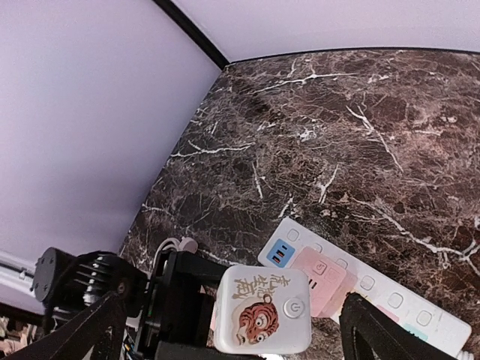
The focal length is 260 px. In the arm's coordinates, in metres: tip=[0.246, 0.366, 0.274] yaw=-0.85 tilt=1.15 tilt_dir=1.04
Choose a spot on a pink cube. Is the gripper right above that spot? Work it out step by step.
Pink cube: at (322, 274)
Where the gripper would land: (294, 316)
Gap right in the image ≈ -0.010 m, after correcting for the viewing angle (in raw pixels, the point is right of the landing spot)
Gap up in the image ≈ 0.048 m
Image right, in the arm's axes = (cos(yaw), sin(yaw)) = (cos(-0.85), sin(-0.85)) = (0.660, -0.751)
Image up, in the arm's axes = (-sin(yaw), cos(yaw)) = (0.751, 0.660)
Move = gap right * image right + gap up * image up = -0.010 * (0.660, -0.751) + 0.048 * (0.751, 0.660) = (0.029, 0.039) m
Goal = tip + move = (0.246, 0.366) + (0.029, 0.039) = (0.275, 0.405) m
Length of the move = sqrt(0.029^2 + 0.039^2) = 0.049 m
Lined up (within 0.02 m)? 0.049 >= 0.02, so no
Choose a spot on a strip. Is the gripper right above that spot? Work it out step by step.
Strip: at (375, 289)
Where the gripper would land: (294, 316)
Gap right in the image ≈ 0.037 m
Gap up in the image ≈ 0.027 m
Image right, in the arm's axes = (cos(yaw), sin(yaw)) = (cos(-0.85), sin(-0.85)) = (0.660, -0.751)
Image up, in the arm's axes = (-sin(yaw), cos(yaw)) = (0.751, 0.660)
Move = gap right * image right + gap up * image up = 0.037 * (0.660, -0.751) + 0.027 * (0.751, 0.660) = (0.045, -0.010) m
Goal = tip + move = (0.246, 0.366) + (0.045, -0.010) = (0.291, 0.356) m
Length of the move = sqrt(0.045^2 + (-0.010)^2) = 0.046 m
Lined up (within 0.02 m)? 0.046 >= 0.02, so no
